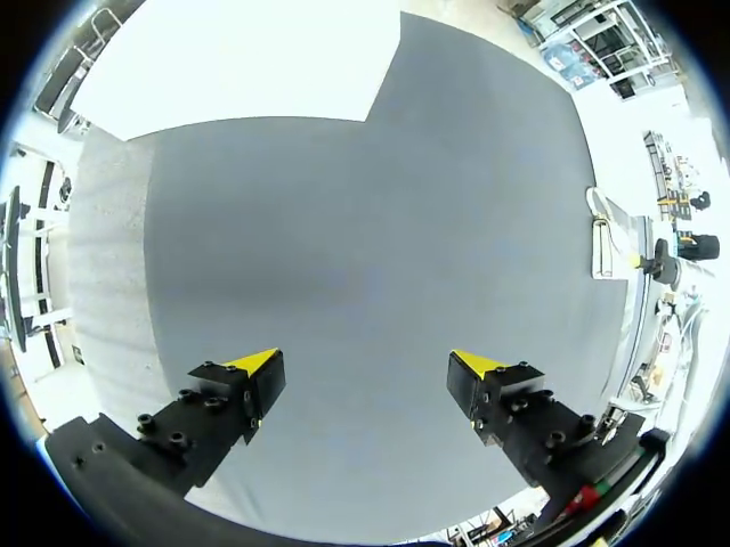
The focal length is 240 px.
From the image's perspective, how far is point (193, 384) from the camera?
63 mm

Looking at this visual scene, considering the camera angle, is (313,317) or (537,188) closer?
(313,317)

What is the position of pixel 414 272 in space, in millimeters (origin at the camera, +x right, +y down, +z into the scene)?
(60, 1, 284)

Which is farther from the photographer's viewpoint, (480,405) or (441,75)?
(441,75)

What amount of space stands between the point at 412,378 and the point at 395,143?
1.000ft

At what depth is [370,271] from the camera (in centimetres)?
27.4

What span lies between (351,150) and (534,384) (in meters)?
0.279

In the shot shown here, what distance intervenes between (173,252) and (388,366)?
1.001 feet

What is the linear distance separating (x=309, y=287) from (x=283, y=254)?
4.7cm

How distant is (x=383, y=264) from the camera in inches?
10.88

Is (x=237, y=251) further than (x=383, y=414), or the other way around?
(x=383, y=414)

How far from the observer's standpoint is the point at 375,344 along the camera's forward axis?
281mm

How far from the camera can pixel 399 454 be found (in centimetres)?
30.3

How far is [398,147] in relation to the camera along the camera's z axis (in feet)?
0.887

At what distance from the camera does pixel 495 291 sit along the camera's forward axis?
31.0 centimetres

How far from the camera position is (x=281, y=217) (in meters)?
0.251

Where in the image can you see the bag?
(605, 234)

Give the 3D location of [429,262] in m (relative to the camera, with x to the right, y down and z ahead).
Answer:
(0.079, -0.011, 0.287)
